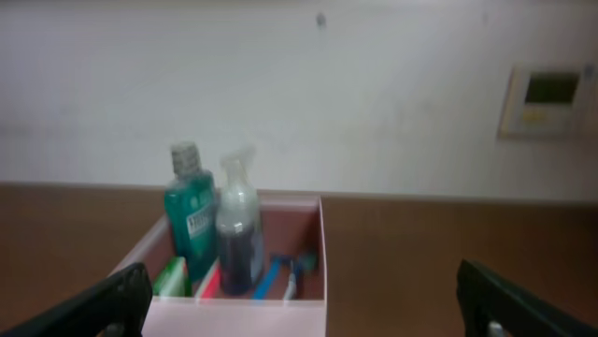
**Question:** Relative to my gripper, is the teal mouthwash bottle on the left or the right?
**Answer:** Left.

**Question:** How far ahead of your fingertips is the teal mouthwash bottle, counting only the way the gripper faces?
**Answer:** 232 mm in the pointing direction.

